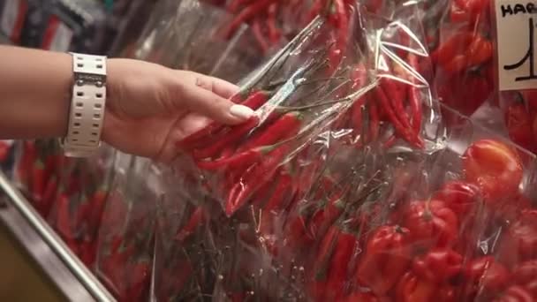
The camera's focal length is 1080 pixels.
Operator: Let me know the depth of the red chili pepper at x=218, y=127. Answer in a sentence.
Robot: Seen from the camera, the red chili pepper at x=218, y=127 lies at a depth of 81.8cm.
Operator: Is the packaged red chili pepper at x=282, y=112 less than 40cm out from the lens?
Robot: no
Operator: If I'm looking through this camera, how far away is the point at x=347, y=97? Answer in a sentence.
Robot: Looking through the camera, the point at x=347, y=97 is about 82.5cm away.
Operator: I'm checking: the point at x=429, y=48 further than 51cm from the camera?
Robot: yes
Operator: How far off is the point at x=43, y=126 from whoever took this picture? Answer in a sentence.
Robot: The depth of the point at x=43, y=126 is 85.0cm.
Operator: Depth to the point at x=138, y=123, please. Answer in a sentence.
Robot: The distance from the camera to the point at x=138, y=123 is 87.1cm.
